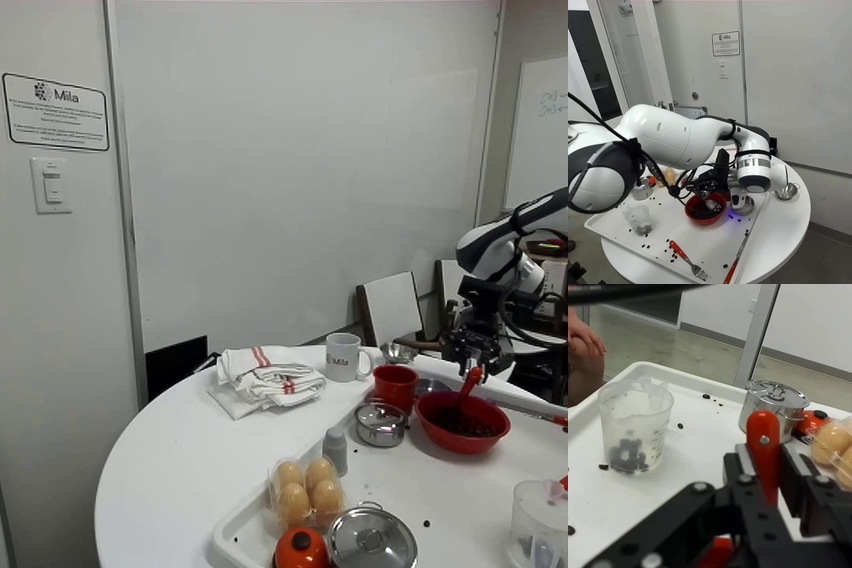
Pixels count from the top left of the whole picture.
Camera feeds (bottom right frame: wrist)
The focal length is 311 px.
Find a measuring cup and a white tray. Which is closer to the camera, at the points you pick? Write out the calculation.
Measuring cup: at (634, 427), depth: about 31.8 cm
White tray: at (638, 370), depth: about 55.3 cm
Comparison: 31.8 < 55.3
Closer: measuring cup
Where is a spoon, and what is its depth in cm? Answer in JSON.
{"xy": [763, 427], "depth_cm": 16.4}
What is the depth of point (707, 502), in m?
0.112
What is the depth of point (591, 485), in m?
0.331
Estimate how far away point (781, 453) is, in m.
0.163
